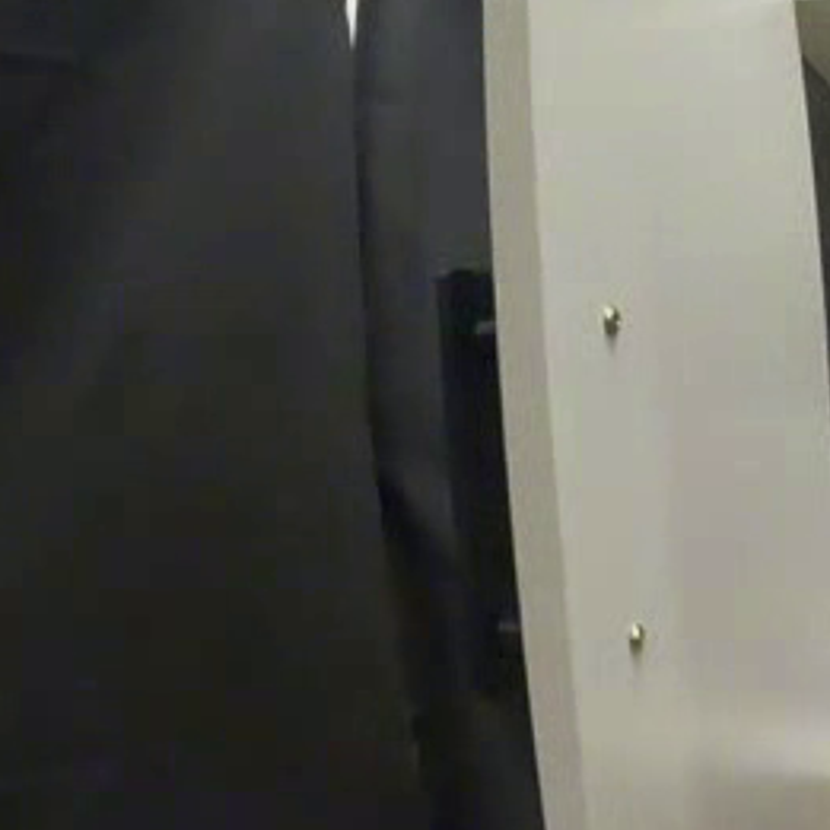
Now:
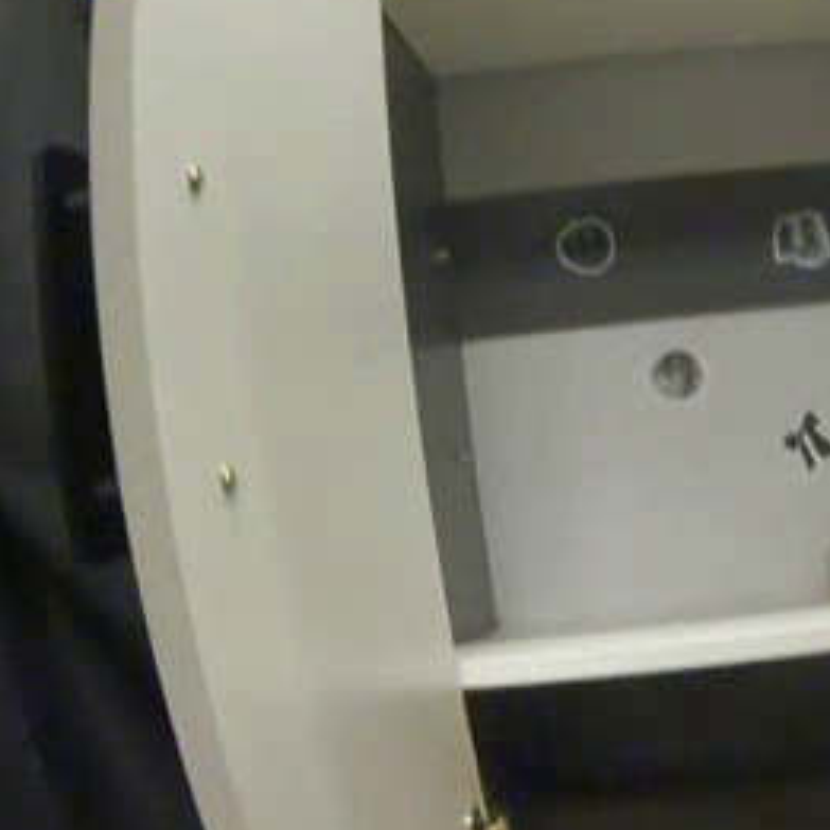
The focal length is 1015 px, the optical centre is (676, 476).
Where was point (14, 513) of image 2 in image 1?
[421, 515]
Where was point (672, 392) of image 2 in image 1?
out of view
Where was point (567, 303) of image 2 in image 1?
out of view
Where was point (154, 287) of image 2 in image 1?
[544, 448]
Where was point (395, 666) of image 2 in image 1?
[777, 771]
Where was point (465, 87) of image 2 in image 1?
out of view
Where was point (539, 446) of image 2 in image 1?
out of view
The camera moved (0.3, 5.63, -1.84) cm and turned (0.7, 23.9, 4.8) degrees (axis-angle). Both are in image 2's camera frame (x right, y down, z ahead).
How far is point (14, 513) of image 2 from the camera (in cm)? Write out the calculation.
Match in image 1: (421, 515)
Lens distortion: too large to triangulate
Depth ~ 88.3 cm
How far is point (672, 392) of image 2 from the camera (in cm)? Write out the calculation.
Match in image 1: out of view, so can't triangulate
Depth ~ 74.5 cm
